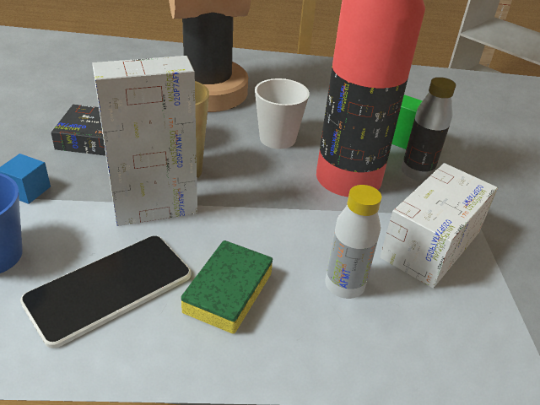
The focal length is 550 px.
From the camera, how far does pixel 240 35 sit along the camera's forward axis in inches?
123.97

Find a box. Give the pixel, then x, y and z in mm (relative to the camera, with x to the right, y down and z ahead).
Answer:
(148, 136), at (-125, -68, 568)

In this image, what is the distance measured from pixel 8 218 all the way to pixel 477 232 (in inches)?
20.26

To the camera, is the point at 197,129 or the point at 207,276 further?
the point at 197,129

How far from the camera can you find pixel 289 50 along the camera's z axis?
3045 millimetres

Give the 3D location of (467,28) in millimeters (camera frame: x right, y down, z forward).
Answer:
(605, -533, 1682)

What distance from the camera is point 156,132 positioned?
0.568 metres

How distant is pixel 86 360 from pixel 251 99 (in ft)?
1.661

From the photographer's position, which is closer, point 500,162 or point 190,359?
point 190,359

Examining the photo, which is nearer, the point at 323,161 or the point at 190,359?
the point at 190,359

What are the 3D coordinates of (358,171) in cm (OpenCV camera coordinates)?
(10.8, -3.8, 67.4)

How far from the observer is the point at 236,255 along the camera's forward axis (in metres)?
0.573

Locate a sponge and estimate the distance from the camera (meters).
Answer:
[227, 286], 0.539 meters

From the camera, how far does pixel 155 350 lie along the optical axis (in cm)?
50.7

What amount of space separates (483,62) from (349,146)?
1994mm

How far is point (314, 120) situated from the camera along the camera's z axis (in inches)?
33.08

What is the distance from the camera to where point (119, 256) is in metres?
0.582

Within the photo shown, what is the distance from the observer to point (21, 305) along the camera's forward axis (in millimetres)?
536

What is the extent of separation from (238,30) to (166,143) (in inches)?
109.67
